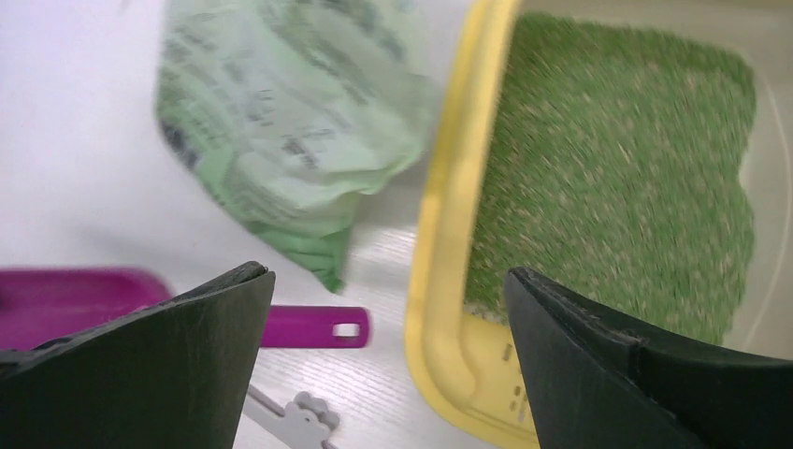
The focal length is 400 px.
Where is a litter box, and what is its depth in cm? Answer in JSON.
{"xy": [458, 346], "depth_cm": 26.1}
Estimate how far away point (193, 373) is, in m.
0.092
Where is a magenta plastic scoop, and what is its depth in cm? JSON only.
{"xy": [59, 303], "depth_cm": 22.2}
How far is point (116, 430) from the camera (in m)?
0.067
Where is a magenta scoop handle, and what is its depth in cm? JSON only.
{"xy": [301, 326], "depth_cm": 23.4}
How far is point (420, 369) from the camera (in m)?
0.276
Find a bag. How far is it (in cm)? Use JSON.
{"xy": [295, 95], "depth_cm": 26.6}
